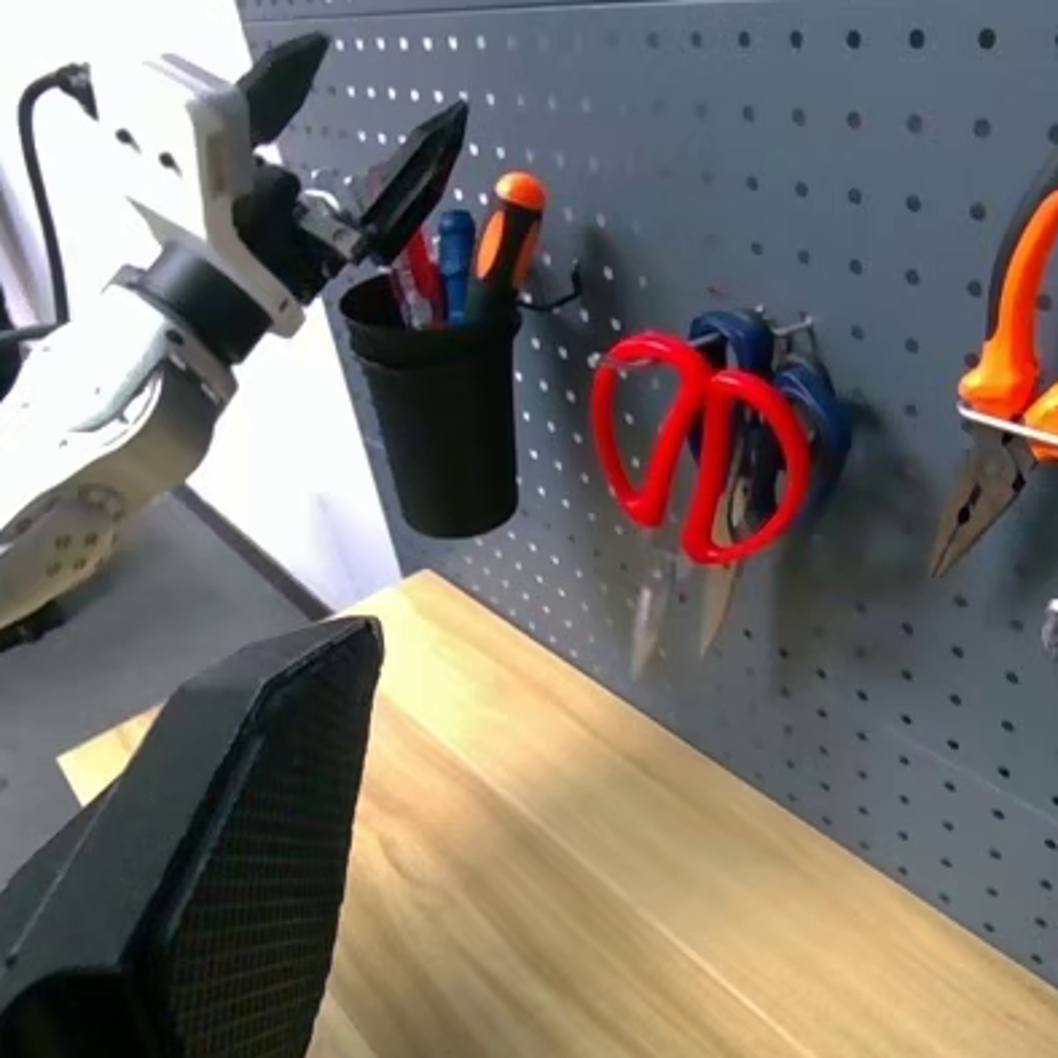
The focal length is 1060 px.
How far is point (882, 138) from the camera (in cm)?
34.8
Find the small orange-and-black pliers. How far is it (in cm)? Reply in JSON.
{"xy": [1021, 428], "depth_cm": 30.5}
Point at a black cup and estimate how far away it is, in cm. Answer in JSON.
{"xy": [436, 377], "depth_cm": 47.8}
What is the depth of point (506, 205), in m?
0.454
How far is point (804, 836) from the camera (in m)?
0.556
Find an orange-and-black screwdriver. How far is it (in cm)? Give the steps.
Pixel: (514, 229)
Endpoints: (484, 320), (529, 176)
Span in the image = sqrt((529 - 484)^2 + (320 - 176)^2) = 151 px
Actual span: about 6.4 cm
Distance from the camera = focal length * actual span / span in the image = 1060 * 6.4 / 151 = 44.9 cm
